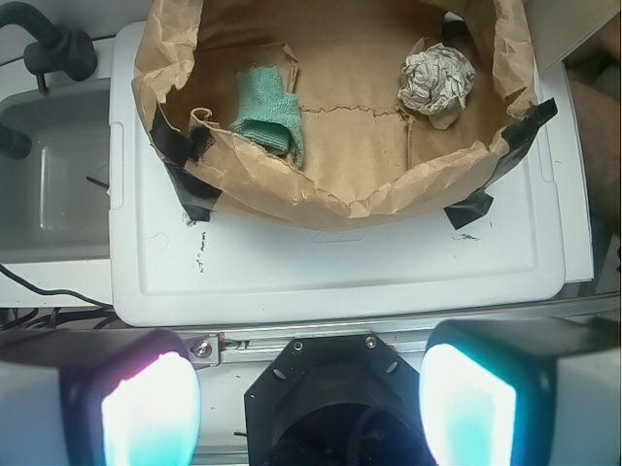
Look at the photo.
<question>Quick one: depth of the spot at pixel column 318, row 61 in cm? Roughly is fine.</question>
<answer>About 29 cm</answer>
<question>In this picture, how far from the camera is the spot at pixel column 407, row 23 in cm? Roughly is fine.</question>
<answer>About 28 cm</answer>
<question>Need depth of the spot at pixel column 369, row 24 from the camera. Give it in cm. Roughly is fine.</question>
<answer>About 28 cm</answer>
<question>depth of the spot at pixel column 389, row 69
Give it in cm. Roughly is fine.</question>
<answer>About 29 cm</answer>
<question>I need to know if the spot at pixel column 362, row 67 is closer than 72 cm to the camera.</question>
<answer>Yep</answer>
<question>depth from camera for the spot at pixel column 322, row 105
Give it in cm. Roughly is fine.</question>
<answer>About 29 cm</answer>
<question>Tell me the distance from the viewpoint to the spot at pixel column 393, row 52. Give it in cm. Roughly is fine.</question>
<answer>About 29 cm</answer>
<question>What distance is there between the spot at pixel column 389, row 69 and the spot at pixel column 322, row 105 in cm? Roughly is fine.</question>
<answer>About 7 cm</answer>
